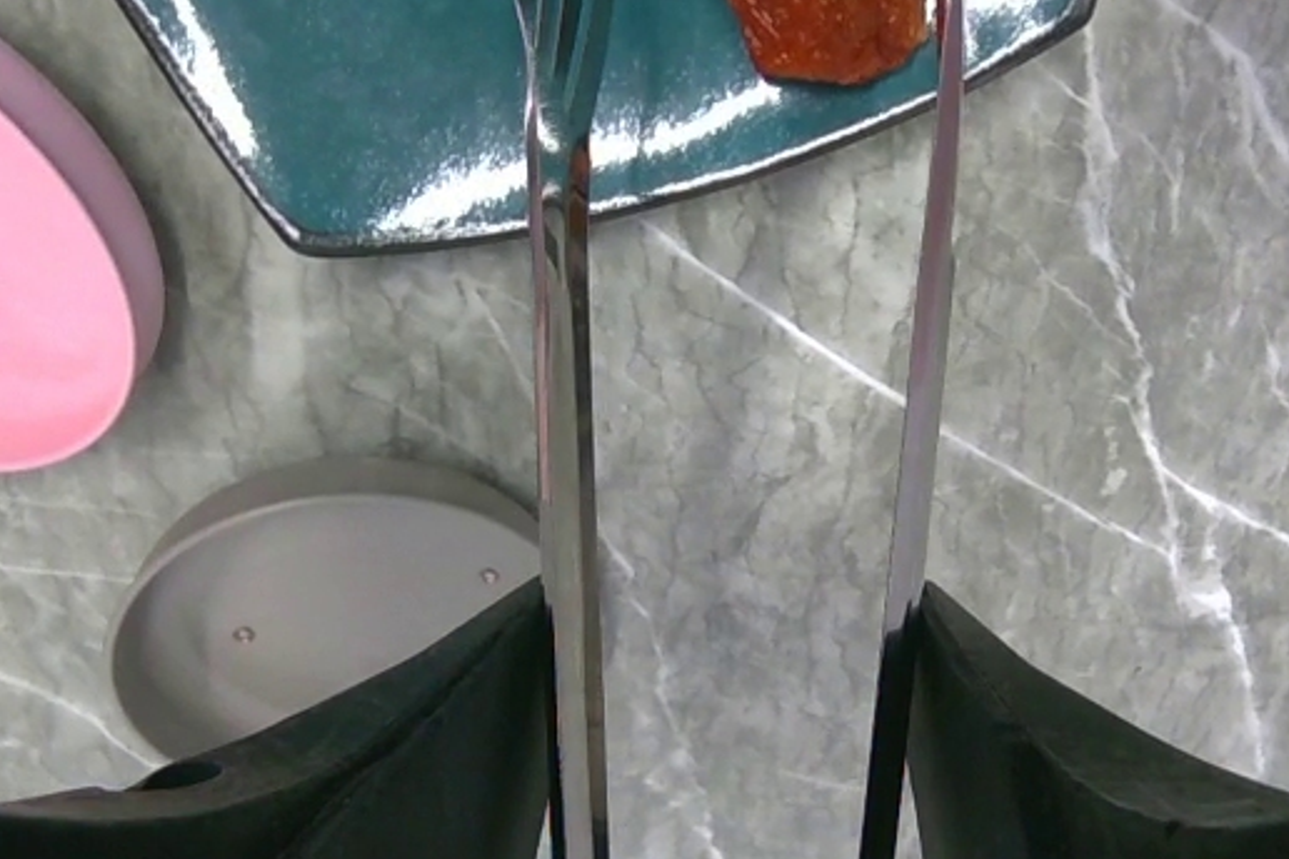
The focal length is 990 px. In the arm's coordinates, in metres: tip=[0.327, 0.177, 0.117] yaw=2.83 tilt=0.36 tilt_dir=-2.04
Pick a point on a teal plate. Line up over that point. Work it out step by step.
Teal plate: pixel (328, 16)
Spot straight below the gripper: (722, 335)
Offset right in the image: about -0.074 m
Offset up in the image: about 0.074 m
Image right, in the arm's axes = (cos(yaw), sin(yaw)) = (cos(2.83), sin(2.83)) = (-0.952, 0.307)
Image up, in the arm's axes = (-sin(yaw), cos(yaw)) = (-0.307, -0.952)
Move = offset right * image right + offset up * image up = -0.074 * (-0.952, 0.307) + 0.074 * (-0.307, -0.952) = (0.048, -0.093) m
Goal = tip + move = (0.327, 0.177) + (0.048, -0.093) = (0.375, 0.084) m
Length of the move = sqrt(0.048^2 + (-0.093)^2) = 0.105 m
Lined up to begin with (within 0.02 m)? 0.105 >= 0.02, so no
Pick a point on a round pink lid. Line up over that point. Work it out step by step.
Round pink lid: pixel (51, 340)
Spot straight below the gripper: (722, 335)
Offset right in the image: about -0.156 m
Offset up in the image: about 0.005 m
Image right, in the arm's axes = (cos(yaw), sin(yaw)) = (cos(2.83), sin(2.83)) = (-0.952, 0.307)
Image up, in the arm's axes = (-sin(yaw), cos(yaw)) = (-0.307, -0.952)
Move = offset right * image right + offset up * image up = -0.156 * (-0.952, 0.307) + 0.005 * (-0.307, -0.952) = (0.147, -0.053) m
Goal = tip + move = (0.327, 0.177) + (0.147, -0.053) = (0.474, 0.124) m
Length of the move = sqrt(0.147^2 + (-0.053)^2) = 0.156 m
Lined up to begin with (within 0.02 m)? 0.156 >= 0.02, so no
